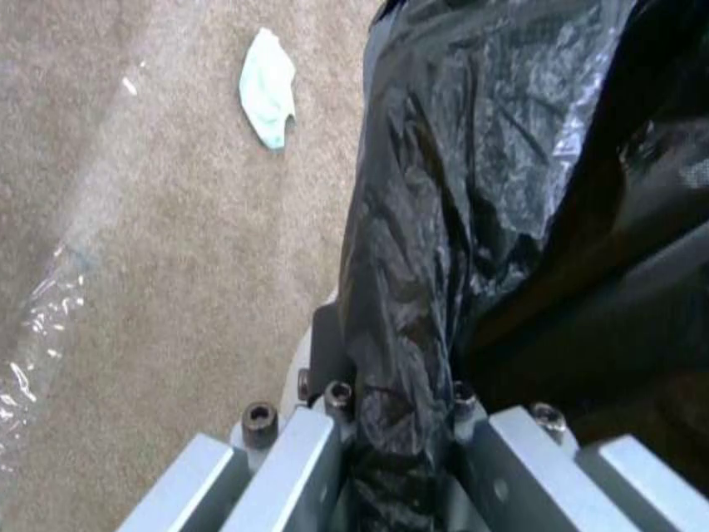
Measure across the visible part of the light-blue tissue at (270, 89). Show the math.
Actual size ≈ 7.2 cm
Edge pixels: (238, 89), (292, 89)
Apparent size = 292 − 238 = 54 px
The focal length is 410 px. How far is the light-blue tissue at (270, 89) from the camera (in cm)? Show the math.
Distance from the camera = focal length × actual size / apparent size = 410 × 7.2 / 54 = 54.7 cm
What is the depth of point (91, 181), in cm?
39.2
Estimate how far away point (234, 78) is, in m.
0.52
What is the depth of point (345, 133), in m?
0.60
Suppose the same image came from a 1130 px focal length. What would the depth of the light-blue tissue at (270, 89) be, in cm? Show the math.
Distance from the camera = focal length × actual size / apparent size = 1130 × 7.2 / 54 = 150.7 cm
